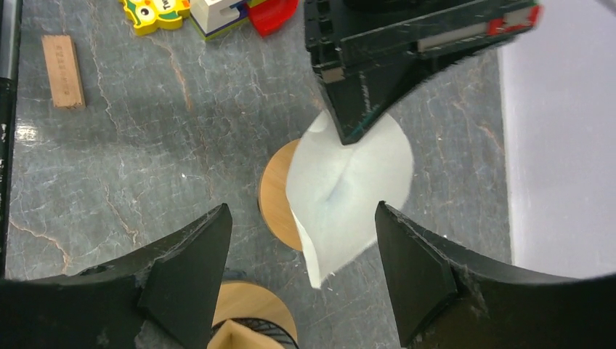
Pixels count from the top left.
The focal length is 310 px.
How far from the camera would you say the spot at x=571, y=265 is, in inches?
19.3 in.
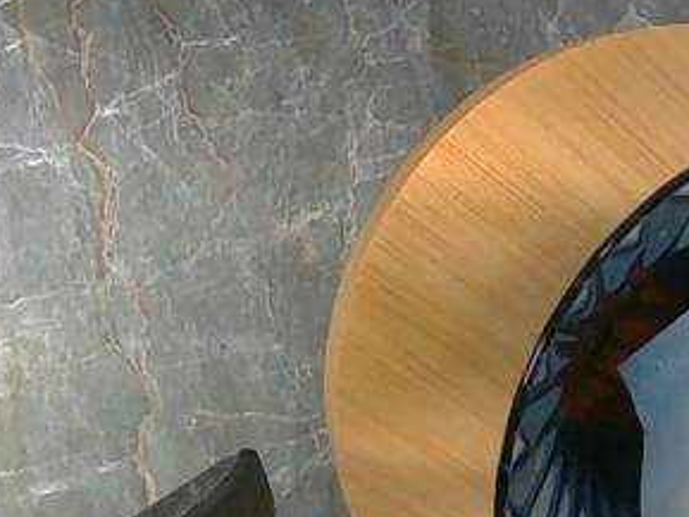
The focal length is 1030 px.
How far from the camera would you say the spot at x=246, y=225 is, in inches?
9.8 in.
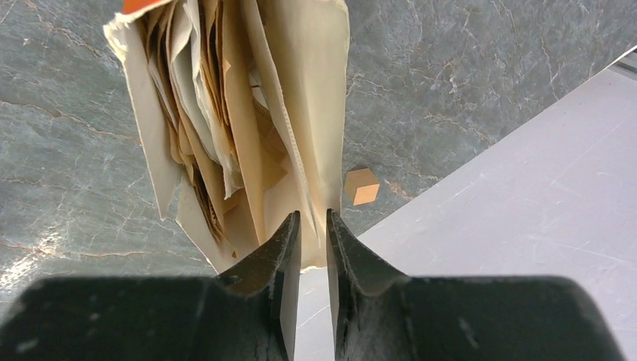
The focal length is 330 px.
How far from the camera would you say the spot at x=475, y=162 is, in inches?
16.1 in.
